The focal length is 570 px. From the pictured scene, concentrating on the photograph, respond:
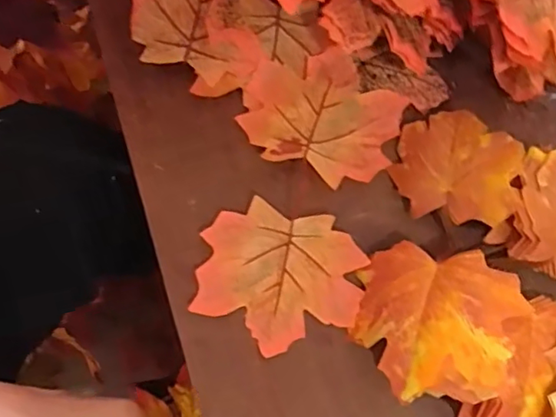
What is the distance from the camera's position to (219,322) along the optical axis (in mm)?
327

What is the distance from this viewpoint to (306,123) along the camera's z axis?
1.114 ft

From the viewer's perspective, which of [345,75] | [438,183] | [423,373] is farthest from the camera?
[345,75]

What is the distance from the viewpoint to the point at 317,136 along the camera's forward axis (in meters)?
0.336

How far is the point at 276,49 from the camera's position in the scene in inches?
13.94

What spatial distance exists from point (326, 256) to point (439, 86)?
12.8 cm

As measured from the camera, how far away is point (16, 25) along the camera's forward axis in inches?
15.78

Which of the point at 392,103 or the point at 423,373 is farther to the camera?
the point at 392,103

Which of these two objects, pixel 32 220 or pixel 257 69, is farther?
pixel 32 220

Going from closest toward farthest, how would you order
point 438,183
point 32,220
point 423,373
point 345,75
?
point 423,373 → point 438,183 → point 345,75 → point 32,220

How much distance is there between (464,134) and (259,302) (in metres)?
0.150

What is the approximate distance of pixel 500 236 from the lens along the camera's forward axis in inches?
12.06

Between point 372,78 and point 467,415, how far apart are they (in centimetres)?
20.0

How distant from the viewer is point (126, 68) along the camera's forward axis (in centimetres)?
36.3

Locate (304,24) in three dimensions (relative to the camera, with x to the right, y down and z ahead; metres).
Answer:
(0.017, -0.115, 0.357)

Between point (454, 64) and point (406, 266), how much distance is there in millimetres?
140

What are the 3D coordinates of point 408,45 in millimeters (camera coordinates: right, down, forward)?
(71, -89, 309)

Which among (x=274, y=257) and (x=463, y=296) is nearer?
(x=463, y=296)

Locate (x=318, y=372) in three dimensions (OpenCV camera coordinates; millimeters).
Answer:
(22, 91, 318)

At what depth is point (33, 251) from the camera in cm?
44.2

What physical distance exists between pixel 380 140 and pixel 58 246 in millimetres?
264

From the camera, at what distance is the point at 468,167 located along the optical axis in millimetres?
307
